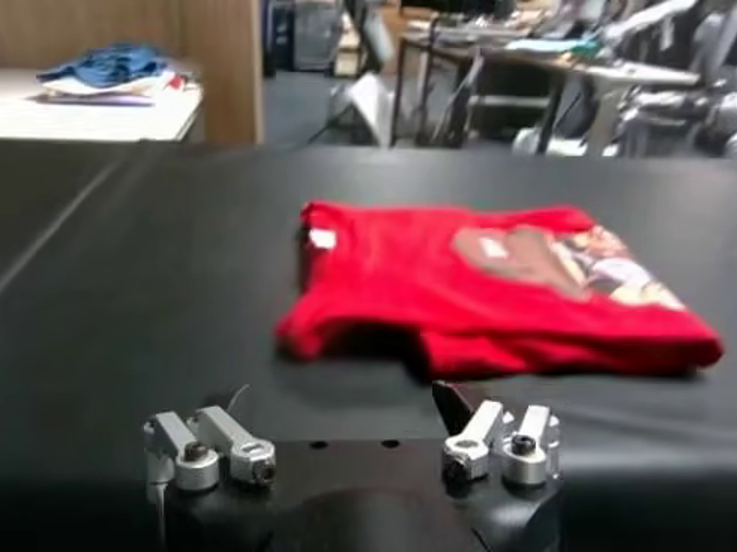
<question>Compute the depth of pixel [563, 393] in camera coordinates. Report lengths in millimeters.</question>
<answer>Close to 315 mm.</answer>
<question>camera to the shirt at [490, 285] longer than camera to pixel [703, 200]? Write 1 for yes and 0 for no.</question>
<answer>0</answer>
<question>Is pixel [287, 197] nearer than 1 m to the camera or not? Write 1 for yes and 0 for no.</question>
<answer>1</answer>
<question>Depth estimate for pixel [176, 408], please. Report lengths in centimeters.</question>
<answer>Roughly 27.1 cm.</answer>
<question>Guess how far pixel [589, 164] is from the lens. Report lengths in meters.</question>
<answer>Approximately 0.758 m.</answer>
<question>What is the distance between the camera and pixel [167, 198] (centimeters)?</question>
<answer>About 52.2 cm from the camera.</answer>
